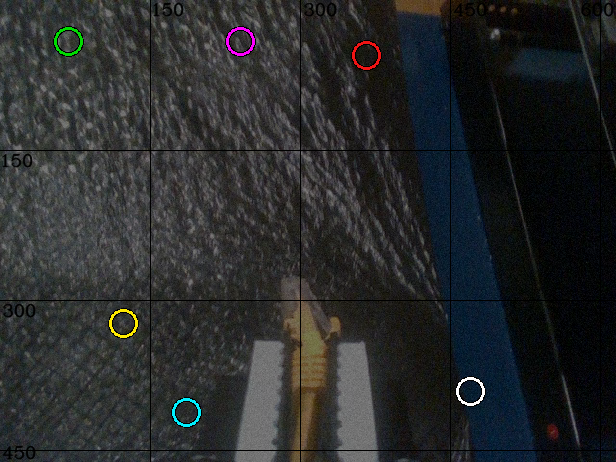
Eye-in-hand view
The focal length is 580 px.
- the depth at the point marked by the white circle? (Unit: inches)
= 17.2
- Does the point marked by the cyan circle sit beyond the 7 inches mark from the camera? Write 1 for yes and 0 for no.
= 1
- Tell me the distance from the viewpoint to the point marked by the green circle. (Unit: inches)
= 13.4
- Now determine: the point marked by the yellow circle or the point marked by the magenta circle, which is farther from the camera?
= point marked by the magenta circle
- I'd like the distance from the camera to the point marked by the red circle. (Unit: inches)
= 16.6
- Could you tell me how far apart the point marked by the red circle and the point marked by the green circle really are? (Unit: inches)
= 7.8
